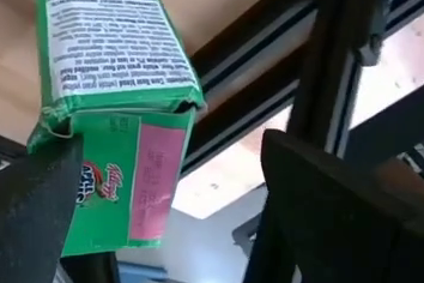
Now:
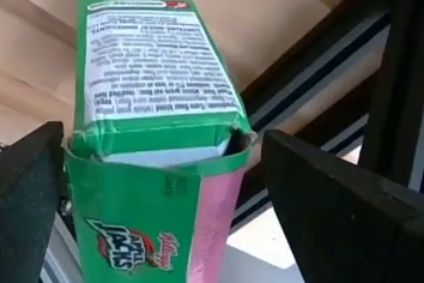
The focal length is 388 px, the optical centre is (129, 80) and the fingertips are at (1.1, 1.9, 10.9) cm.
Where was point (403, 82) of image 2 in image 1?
[324, 63]
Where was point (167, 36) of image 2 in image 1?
[125, 10]
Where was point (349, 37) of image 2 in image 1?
[280, 20]
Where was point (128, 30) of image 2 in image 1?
[88, 3]
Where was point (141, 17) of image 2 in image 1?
out of view
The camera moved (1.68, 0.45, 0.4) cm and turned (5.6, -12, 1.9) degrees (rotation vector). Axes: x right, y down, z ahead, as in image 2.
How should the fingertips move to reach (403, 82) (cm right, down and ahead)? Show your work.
Match in image 1: (324, 63)
Lens distortion: small
Corrected for the turn = (324, 63) rotated by (-5.6, 12, -1.9) degrees = (439, 93)
Parallax in x = 439 − 403 = 36 px
Pixels from centre = 439 − 129 = 310 px
Depth = (focal length × move right − pixels from centre × move ahead) / parallax = (388 × 1.68 − 310 × 0.4) / 36 = (651.84 − 124) / 36 = 527.84 / 36 = 14.7 cm
Right of the camera = (x − centre x) × depth / focal length = (403 − 129) × 14.7 / 388 = 10.4 cm
Down from the camera = (y − centre y) × depth / focal length = (82 − 80) × 14.7 / 388 = 0.1 cm
From the fingertips = (right, down, depth) − fingertips = (10.4, 0.1, 14.7) − (1.1, 1.9, 10.9) = (9.3, -1.8, 3.8) cm
Is that point where the fingertips would close? no
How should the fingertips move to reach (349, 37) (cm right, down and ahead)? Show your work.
Match in image 1: (280, 20)
Lens distortion: small
Corrected for the turn = (280, 20) rotated by (-5.6, 12, -1.9) degrees = (379, 47)
Parallax in x = 379 − 349 = 30 px
Pixels from centre = 379 − 129 = 250 px
Depth = (focal length × move right − pixels from centre × move ahead) / parallax = (388 × 1.68 − 250 × 0.4) / 30 = (651.84 − 100) / 30 = 551.84 / 30 = 18.4 cm
Right of the camera = (x − centre x) × depth / focal length = (349 − 129) × 18.4 / 388 = 10.4 cm
Down from the camera = (y − centre y) × depth / focal length = (37 − 80) × 18.4 / 388 = -2.0 cm
From the fingertips = (right, down, depth) − fingertips = (10.4, -2.0, 18.4) − (1.1, 1.9, 10.9) = (9.3, -3.9, 7.5) cm
Is that point where the fingertips would close? no
